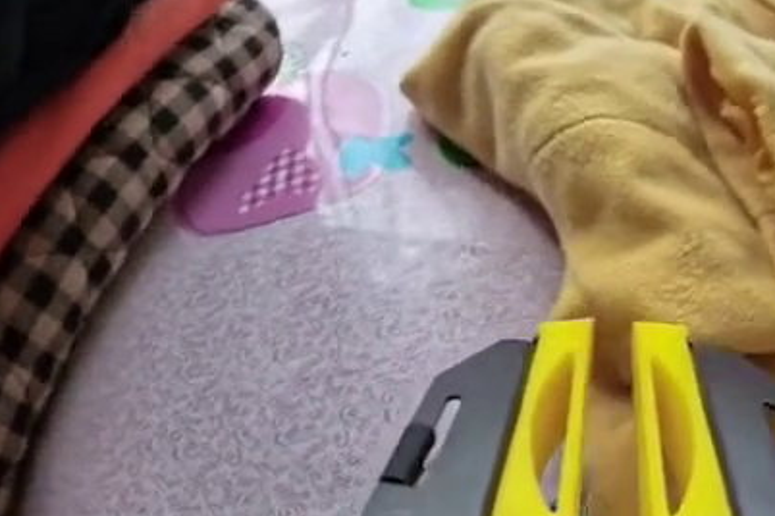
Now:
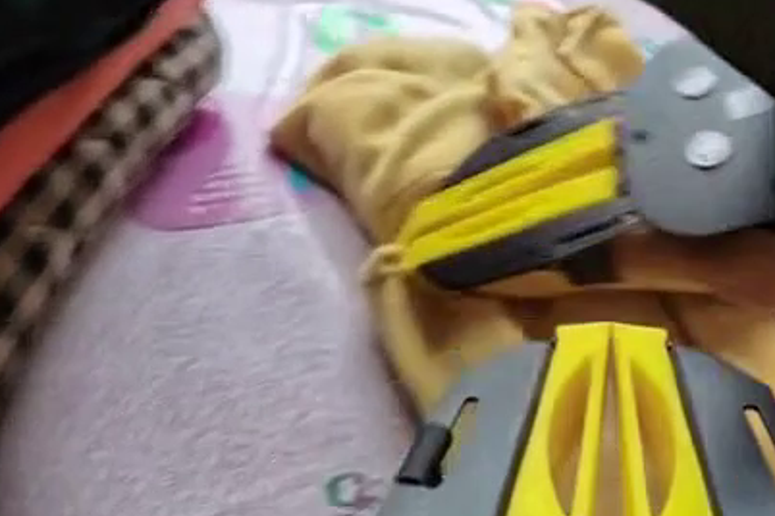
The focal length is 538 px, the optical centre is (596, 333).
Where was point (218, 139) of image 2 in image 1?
[283, 125]
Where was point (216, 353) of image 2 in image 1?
[238, 372]
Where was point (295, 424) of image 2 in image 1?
[305, 459]
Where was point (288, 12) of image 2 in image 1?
out of view
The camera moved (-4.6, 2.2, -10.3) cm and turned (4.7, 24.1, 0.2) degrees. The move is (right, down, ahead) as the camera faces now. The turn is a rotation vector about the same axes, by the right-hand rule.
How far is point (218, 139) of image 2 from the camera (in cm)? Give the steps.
Same point in image 1: (283, 125)
Lens distortion: too large to triangulate
Depth by eye ≈ 29.8 cm
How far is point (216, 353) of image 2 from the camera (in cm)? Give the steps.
Same point in image 1: (238, 372)
Lens distortion: too large to triangulate
Depth by eye ≈ 22.9 cm
